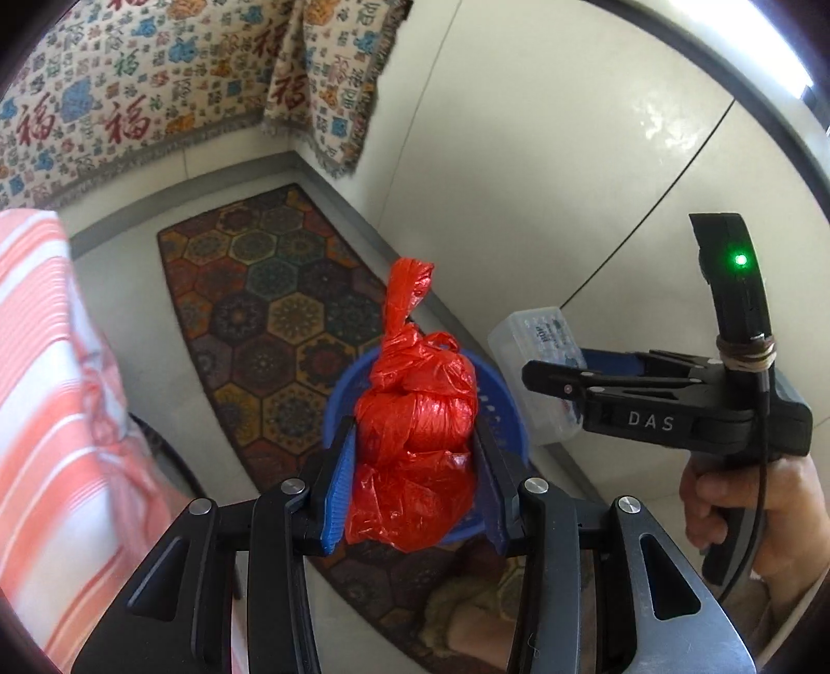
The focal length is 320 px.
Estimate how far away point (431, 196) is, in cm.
54.0
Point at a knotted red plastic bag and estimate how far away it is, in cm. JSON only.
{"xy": [413, 488], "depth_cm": 9.7}
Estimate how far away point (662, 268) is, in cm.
30.8
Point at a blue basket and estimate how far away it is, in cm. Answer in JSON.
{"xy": [497, 408], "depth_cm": 38.4}
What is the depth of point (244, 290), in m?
0.64
